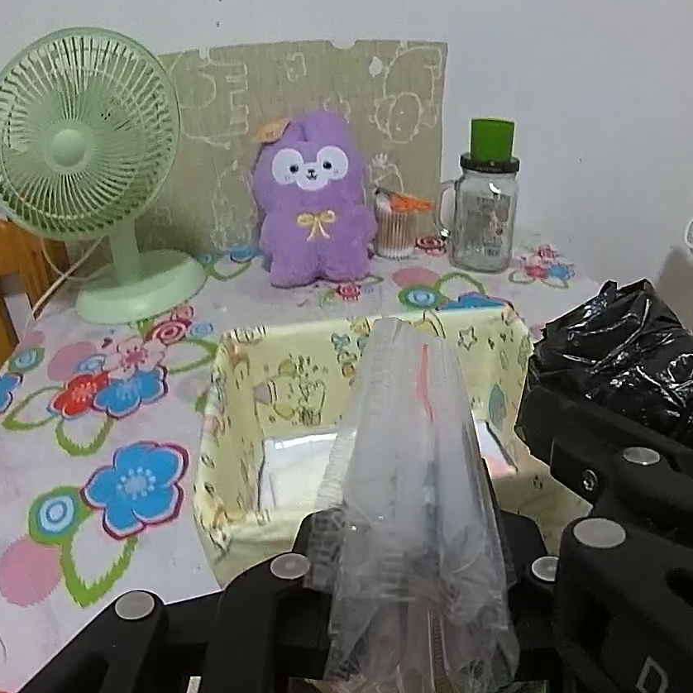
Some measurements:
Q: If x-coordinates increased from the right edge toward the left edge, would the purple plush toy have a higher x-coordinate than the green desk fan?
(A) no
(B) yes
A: (A) no
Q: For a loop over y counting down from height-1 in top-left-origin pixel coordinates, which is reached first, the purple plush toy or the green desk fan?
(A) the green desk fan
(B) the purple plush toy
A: (B) the purple plush toy
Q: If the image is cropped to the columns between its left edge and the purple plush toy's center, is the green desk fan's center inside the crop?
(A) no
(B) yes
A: (B) yes
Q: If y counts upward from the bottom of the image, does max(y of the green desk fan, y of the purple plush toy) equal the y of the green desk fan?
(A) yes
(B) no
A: (A) yes
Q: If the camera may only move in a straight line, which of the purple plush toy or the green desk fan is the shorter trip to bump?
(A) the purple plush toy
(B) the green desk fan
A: (B) the green desk fan
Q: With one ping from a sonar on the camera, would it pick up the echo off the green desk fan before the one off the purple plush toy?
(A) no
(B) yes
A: (B) yes
